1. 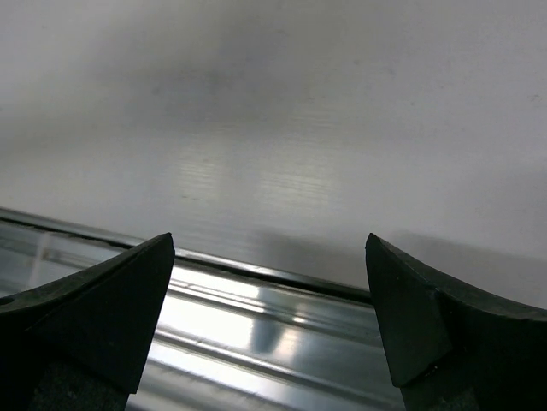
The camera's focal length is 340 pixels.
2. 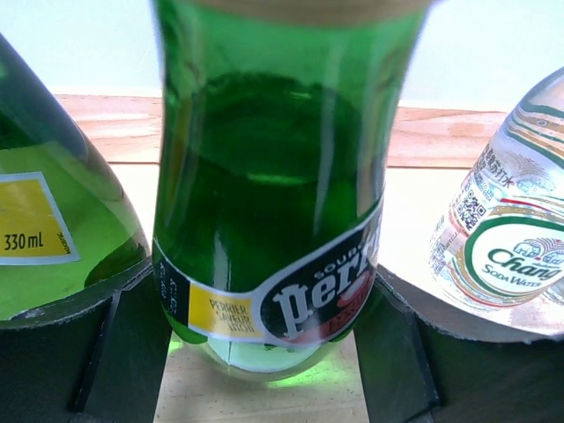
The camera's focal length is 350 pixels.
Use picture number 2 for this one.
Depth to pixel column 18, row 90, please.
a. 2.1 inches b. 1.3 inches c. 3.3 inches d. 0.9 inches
c
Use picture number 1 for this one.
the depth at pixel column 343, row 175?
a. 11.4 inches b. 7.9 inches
b
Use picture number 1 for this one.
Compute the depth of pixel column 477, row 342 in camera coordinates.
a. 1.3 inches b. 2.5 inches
b
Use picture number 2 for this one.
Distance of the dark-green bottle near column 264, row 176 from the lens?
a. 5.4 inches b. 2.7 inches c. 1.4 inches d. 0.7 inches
b
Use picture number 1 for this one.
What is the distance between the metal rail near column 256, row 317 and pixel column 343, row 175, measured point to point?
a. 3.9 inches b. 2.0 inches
a
